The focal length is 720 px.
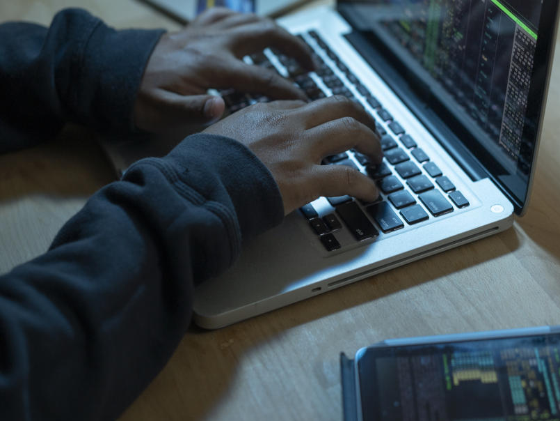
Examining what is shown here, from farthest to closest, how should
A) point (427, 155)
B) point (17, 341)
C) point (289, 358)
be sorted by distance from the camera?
point (427, 155), point (289, 358), point (17, 341)

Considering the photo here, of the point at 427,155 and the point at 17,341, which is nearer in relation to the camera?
the point at 17,341

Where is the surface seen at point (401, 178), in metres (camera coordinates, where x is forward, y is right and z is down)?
(0.70, 0.12, -0.03)

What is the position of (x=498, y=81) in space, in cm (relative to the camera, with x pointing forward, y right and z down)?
(65, 20, -12)

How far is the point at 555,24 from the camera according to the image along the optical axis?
547mm

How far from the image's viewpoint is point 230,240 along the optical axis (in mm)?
592

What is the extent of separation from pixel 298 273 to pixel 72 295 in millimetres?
195

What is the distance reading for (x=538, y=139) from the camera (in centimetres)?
61

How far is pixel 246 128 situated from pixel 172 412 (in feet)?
0.86

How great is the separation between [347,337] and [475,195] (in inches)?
7.6

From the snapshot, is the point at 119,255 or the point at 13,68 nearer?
the point at 119,255

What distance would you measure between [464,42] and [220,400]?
1.34 ft

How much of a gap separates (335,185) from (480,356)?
0.20 meters

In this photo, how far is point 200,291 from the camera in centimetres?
63

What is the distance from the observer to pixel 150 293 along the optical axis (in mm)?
575

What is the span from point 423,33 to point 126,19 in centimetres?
42

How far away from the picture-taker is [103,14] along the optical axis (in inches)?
38.4

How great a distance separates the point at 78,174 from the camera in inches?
31.1

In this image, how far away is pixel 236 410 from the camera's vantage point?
22.9 inches

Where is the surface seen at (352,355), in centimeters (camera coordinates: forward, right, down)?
(60, 6, 12)

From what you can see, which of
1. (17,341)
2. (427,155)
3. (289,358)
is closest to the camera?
(17,341)

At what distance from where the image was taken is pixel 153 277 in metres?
0.58

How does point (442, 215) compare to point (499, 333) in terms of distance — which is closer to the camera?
point (499, 333)
